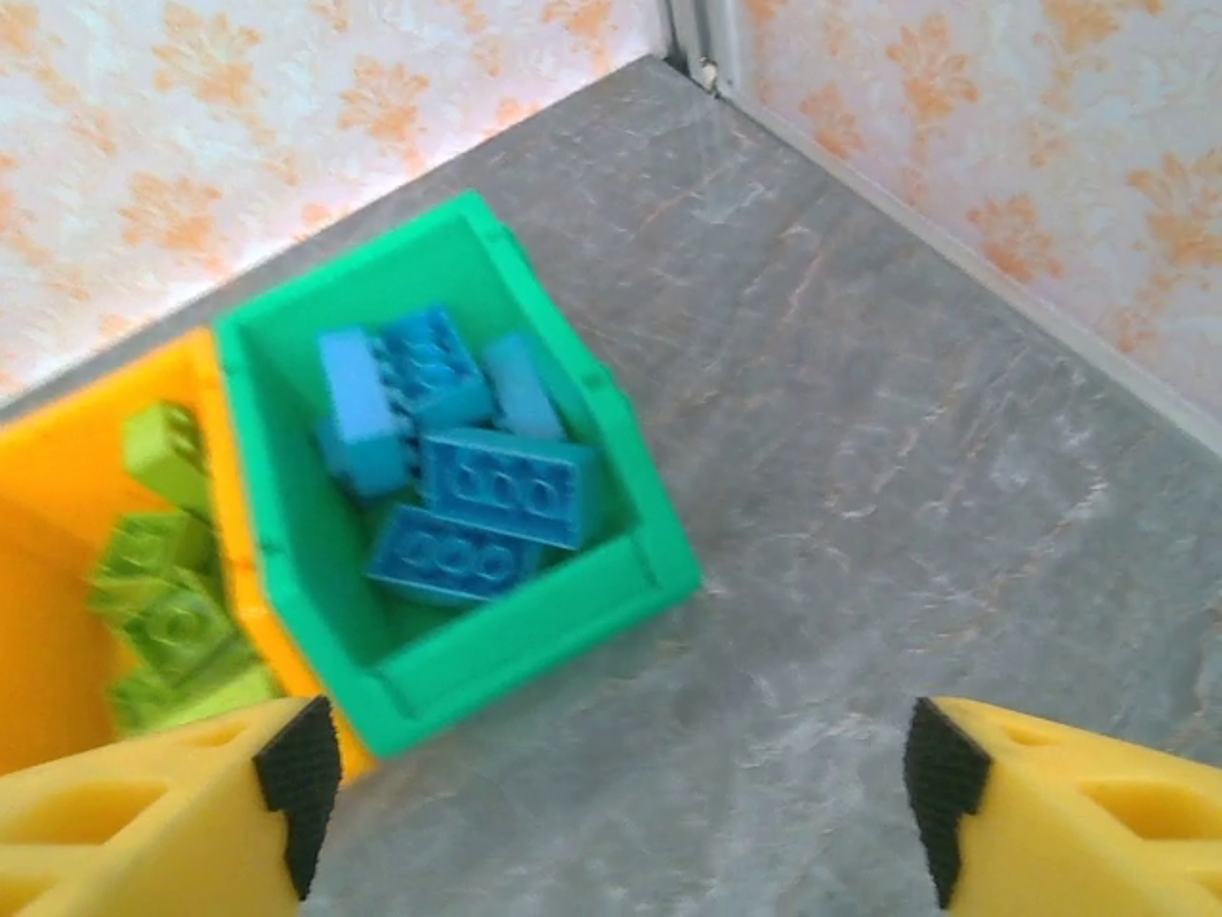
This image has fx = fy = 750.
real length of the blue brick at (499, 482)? Around 6.7 cm
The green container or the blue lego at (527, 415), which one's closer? The green container
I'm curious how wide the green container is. Around 12.2 cm
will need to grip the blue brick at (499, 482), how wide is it Around 3.5 cm
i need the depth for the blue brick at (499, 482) Around 27.0 cm
